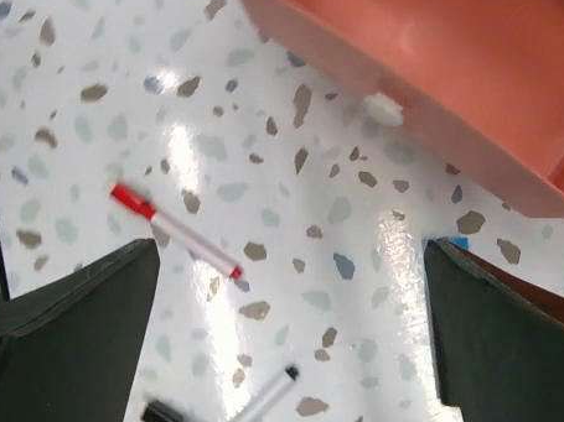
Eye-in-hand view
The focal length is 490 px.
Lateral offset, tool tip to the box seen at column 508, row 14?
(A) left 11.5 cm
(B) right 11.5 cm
B

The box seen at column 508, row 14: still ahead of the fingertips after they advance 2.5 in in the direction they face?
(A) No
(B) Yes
B

